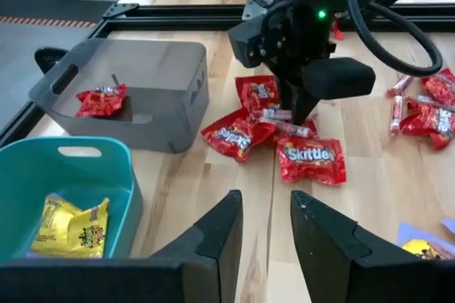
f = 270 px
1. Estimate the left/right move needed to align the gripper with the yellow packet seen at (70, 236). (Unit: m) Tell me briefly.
Close to 0.179 m to the left.
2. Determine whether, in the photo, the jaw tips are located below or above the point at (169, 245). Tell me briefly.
The jaw tips appear above the point at (169, 245) in the photo.
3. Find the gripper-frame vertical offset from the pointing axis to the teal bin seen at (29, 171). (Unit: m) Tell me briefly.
Move 0.060 m down.
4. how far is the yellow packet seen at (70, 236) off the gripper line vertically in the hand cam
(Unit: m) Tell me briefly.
The yellow packet seen at (70, 236) is 0.111 m down.
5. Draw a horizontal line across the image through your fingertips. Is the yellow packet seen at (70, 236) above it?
No.
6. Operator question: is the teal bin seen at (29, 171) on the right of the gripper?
no
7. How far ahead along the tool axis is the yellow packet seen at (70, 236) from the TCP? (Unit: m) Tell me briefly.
Roughly 0.124 m.
